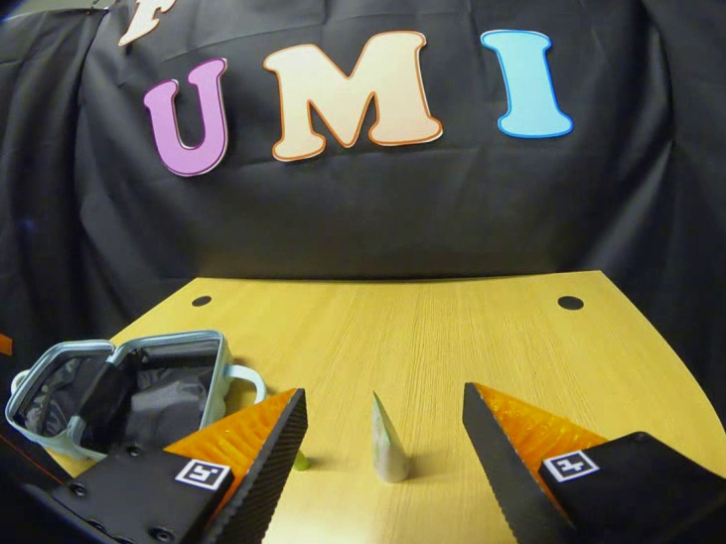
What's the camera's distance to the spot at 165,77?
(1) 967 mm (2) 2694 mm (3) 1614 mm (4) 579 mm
(4) 579 mm
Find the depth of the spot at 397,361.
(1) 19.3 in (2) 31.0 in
(1) 19.3 in
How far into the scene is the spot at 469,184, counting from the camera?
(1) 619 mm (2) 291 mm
(1) 619 mm
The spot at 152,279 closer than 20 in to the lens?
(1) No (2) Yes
(1) No
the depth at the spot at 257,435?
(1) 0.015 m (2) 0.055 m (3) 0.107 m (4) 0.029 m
(3) 0.107 m
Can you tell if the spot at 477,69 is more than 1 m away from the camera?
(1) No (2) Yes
(1) No
